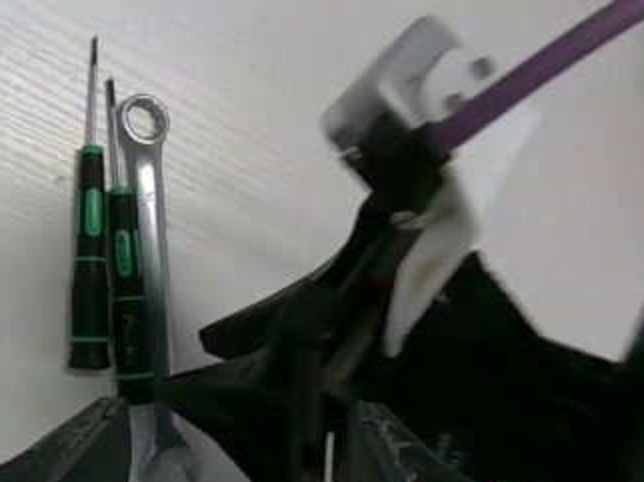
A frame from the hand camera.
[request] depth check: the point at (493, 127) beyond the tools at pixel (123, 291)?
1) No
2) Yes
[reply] 1
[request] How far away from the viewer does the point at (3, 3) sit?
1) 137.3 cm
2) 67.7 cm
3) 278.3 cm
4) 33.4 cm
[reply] 4
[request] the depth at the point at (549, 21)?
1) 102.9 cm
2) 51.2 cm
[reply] 2
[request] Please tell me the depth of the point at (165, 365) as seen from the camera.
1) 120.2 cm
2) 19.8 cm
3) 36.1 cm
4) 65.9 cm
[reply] 3
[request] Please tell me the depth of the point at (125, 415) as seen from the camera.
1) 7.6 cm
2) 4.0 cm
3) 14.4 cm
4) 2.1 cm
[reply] 3
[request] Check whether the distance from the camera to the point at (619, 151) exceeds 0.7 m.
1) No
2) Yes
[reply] 1
